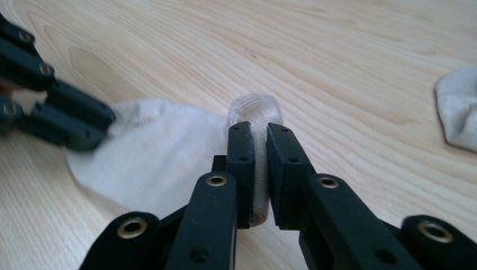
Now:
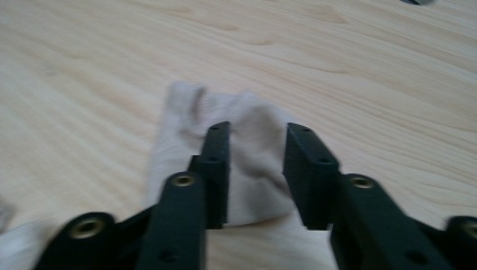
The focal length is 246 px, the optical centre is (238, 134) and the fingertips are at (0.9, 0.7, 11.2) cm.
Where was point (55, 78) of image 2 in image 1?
[260, 59]
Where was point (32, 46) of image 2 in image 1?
[234, 36]
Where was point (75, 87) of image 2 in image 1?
[276, 68]
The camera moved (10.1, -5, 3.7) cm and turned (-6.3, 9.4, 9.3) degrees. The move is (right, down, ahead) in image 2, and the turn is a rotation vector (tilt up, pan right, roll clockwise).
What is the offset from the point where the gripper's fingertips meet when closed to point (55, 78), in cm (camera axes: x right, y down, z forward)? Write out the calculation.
Same point in image 1: (260, 59)
Lens distortion: small
With the camera's turn undone = (260, 59) rotated by (6.3, -9.4, -9.3) degrees = (205, 29)
Shift in x = 205 - 55 = 150 px
Pixels from centre = 205 - 238 = -33 px
Depth = (focal length * move right - pixels from centre * move ahead) / shift = (246 * 10.1 - (-33) * 3.7) / 150 = (2484.6 - (-122.1)) / 150 = 2606.7 / 150 = 17.4 cm
Right of the camera = (x - centre x) * depth / focal length = (55 - 238) * 17.4 / 246 = -12.9 cm
Down from the camera = (y - centre y) * depth / focal length = (78 - 134) * 17.4 / 246 = -4.0 cm
Offset = (right, down, depth) - fingertips = (-12.9, -4.0, 17.4) - (0.9, 0.7, 11.2) = (-13.8, -4.7, 6.2) cm
Would closing now pinch that exact spot? no
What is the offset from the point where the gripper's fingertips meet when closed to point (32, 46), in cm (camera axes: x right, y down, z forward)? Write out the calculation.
Same point in image 1: (234, 36)
Lens distortion: small
With the camera's turn undone = (234, 36) rotated by (6.3, -9.4, -9.3) degrees = (173, 6)
Shift in x = 173 - 32 = 141 px
Pixels from centre = 173 - 238 = -65 px
Depth = (focal length * move right - pixels from centre * move ahead) / shift = (246 * 10.1 - (-65) * 3.7) / 141 = (2484.6 - (-240.5)) / 141 = 2725.1 / 141 = 19.3 cm
Right of the camera: about -16.4 cm
Down from the camera: about -7.0 cm
Offset = (right, down, depth) - fingertips = (-16.4, -7.0, 19.3) - (0.9, 0.7, 11.2) = (-17.3, -7.7, 8.1) cm
Would closing now pinch that exact spot? no
